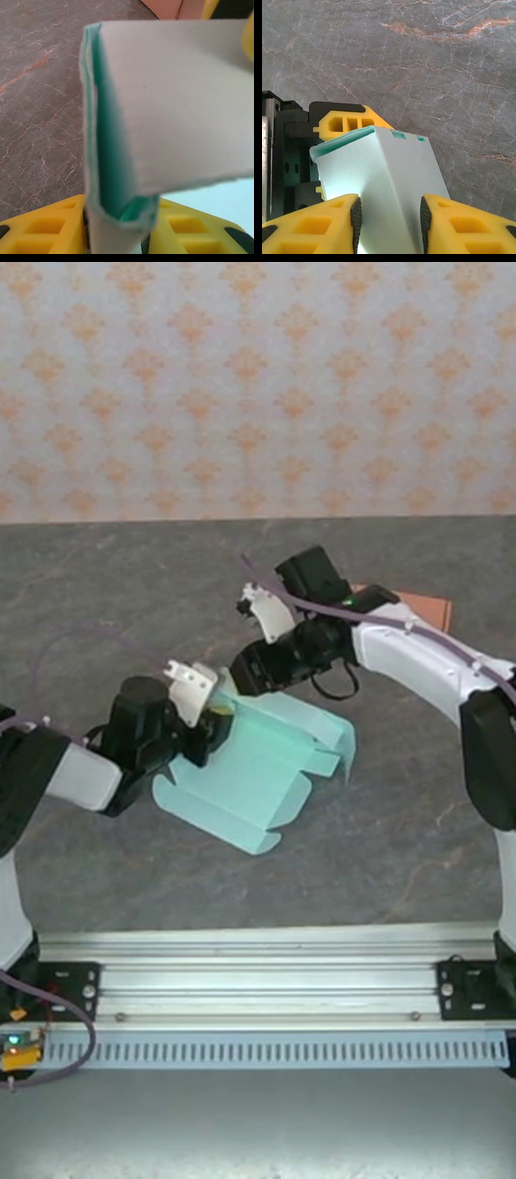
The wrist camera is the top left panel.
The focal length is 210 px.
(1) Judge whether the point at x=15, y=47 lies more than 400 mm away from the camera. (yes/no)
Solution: no
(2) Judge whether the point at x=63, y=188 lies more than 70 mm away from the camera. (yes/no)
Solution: yes
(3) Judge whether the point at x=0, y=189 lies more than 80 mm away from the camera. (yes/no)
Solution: yes
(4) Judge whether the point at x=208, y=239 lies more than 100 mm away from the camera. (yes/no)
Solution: no
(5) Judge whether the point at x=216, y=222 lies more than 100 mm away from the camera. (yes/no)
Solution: no
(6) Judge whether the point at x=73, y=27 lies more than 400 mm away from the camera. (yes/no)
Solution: no
